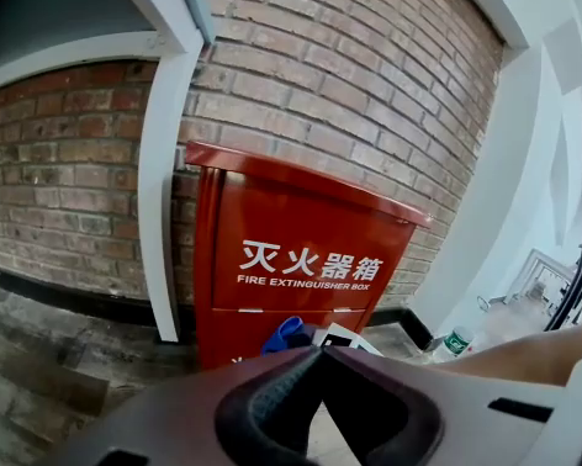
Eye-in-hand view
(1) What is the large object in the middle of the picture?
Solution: It is a red fire extinguisher box.
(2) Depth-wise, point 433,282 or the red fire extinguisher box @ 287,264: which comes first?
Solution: red fire extinguisher box @ 287,264
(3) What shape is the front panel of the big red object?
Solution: Roughly rectangular
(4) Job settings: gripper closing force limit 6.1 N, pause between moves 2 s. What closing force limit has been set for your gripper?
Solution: The gripper closing force limit is 6.1 N.
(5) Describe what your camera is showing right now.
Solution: A red fire extinguisher box with white Chinese and English lettering stands against a brick wall, with a white post to its left and the dark fingers of my gripper at the bottom.
